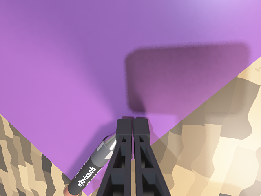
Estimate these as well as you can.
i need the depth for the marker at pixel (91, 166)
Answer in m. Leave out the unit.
0.139

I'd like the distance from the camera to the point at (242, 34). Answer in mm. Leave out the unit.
90

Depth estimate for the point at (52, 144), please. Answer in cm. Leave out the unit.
16.6

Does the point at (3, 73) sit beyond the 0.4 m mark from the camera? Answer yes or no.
No

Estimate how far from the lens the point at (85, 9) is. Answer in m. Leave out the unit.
0.112

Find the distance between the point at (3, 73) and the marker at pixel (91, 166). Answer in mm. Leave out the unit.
107

